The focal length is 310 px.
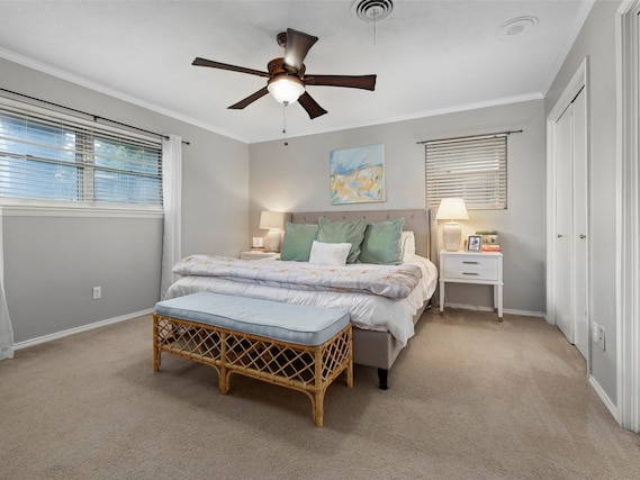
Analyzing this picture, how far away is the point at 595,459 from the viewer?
1.33 m

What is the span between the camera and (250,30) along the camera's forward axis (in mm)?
2269

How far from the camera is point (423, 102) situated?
357cm

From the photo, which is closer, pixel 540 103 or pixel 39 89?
pixel 39 89

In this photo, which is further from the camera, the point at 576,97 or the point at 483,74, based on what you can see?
the point at 483,74

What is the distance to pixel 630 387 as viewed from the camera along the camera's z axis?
4.99ft

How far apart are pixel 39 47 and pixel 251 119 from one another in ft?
6.90

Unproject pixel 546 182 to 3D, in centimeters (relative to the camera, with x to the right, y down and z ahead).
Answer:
(239, -60, 329)

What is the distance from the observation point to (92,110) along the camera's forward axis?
10.2 ft

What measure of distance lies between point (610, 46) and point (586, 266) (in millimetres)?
1316

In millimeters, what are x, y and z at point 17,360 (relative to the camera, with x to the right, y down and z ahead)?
(-2308, 920, 2429)

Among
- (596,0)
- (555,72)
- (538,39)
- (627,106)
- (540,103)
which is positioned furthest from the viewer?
(540,103)

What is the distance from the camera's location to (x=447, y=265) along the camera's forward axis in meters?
3.45

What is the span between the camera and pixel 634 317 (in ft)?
4.98

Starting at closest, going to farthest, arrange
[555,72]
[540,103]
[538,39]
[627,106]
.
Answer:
[627,106], [538,39], [555,72], [540,103]

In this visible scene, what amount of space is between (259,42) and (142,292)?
289 centimetres

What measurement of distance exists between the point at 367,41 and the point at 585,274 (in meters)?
2.38

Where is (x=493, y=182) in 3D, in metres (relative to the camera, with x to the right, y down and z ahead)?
(1.99, -0.66, 3.59)

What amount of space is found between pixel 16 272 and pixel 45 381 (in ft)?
3.71

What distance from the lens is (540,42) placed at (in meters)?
2.42

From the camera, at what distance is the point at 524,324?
3.15 m

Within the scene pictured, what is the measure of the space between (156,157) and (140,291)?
1.58m

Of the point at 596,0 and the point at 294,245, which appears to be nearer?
the point at 596,0
